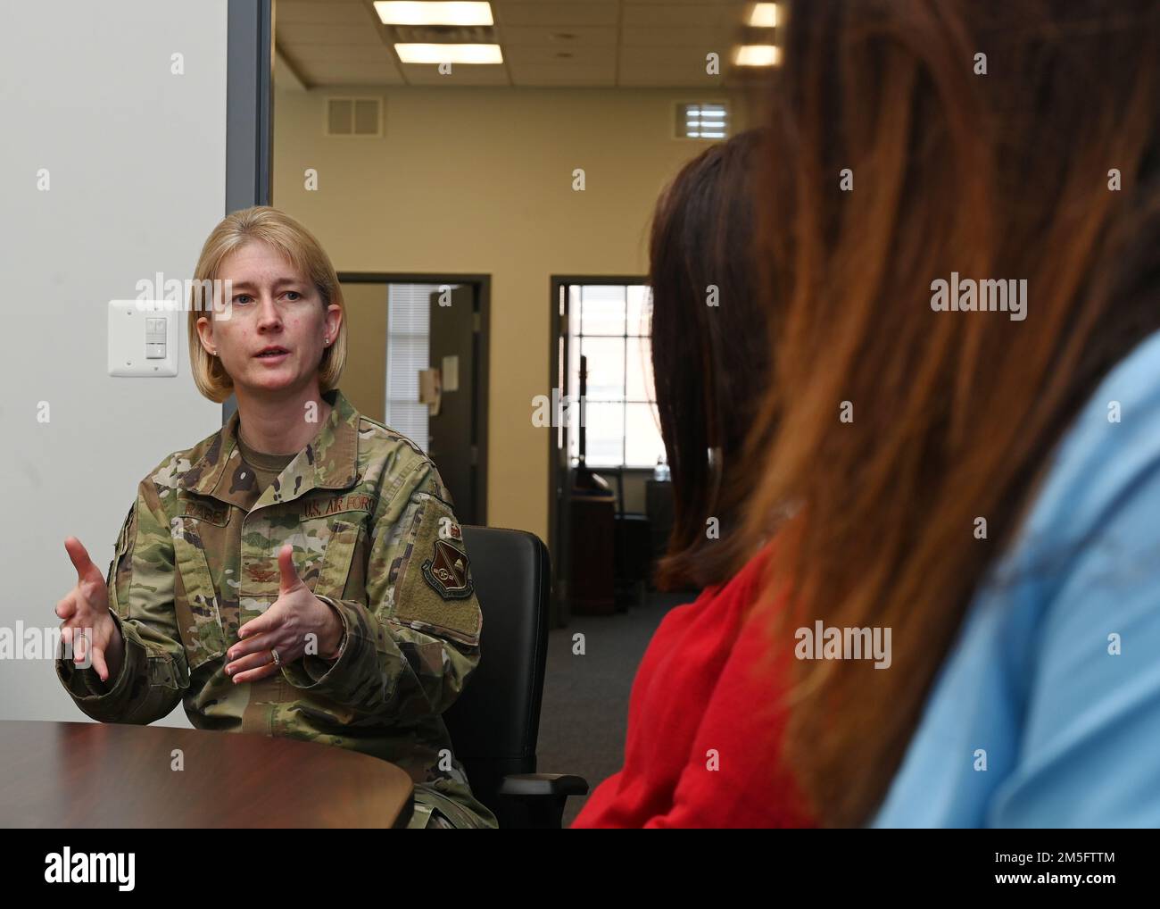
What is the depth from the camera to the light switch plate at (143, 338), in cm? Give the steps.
Opposite edges: (144, 300), (143, 377)
Physical span across the line of sight: about 13.7 cm
Span in pixels = sqrt((144 - 143)^2 + (377 - 300)^2) = 77 px
Focal length: about 1090 px
Distance = focal length * physical span / span in pixels = 1090 * 13.7 / 77 = 193.9 cm
